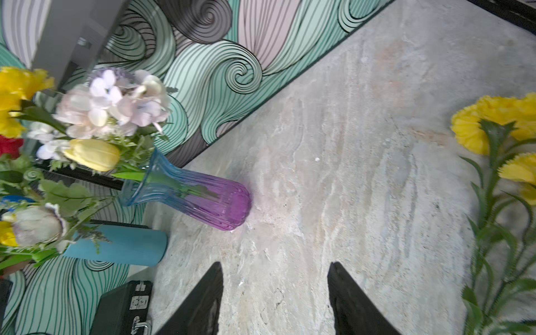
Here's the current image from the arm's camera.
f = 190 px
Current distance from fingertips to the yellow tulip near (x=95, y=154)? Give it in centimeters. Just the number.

24.6

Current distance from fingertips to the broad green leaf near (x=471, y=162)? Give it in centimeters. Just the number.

28.6

